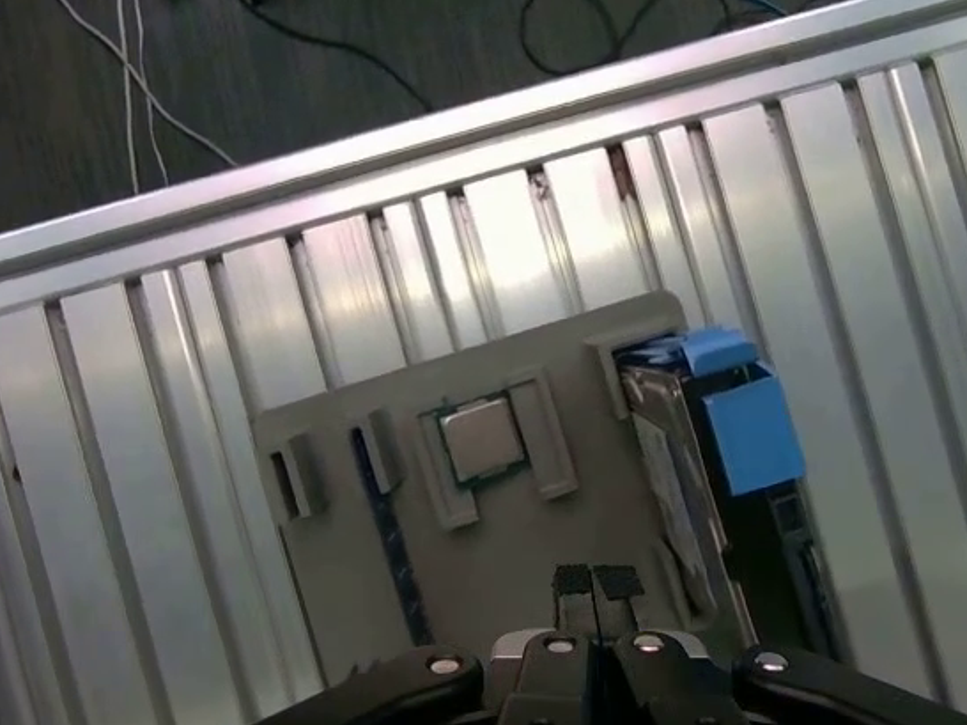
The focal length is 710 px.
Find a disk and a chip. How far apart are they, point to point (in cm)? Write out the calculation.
Disk: at (693, 461), depth ≈ 19.0 cm
Chip: at (482, 442), depth ≈ 31.7 cm
Offset across the image ≈ 7.0 cm
Depth offset = 31.7 - 19.0 = 12.7 cm
Distance = √(offset across the image² + depth offset²) = √(7.0² + 12.7²) = 14.5 cm
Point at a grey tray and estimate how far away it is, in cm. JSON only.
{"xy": [340, 559], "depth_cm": 32.5}
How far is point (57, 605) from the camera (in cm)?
33.0
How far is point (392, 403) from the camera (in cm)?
32.5
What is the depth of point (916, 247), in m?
0.34
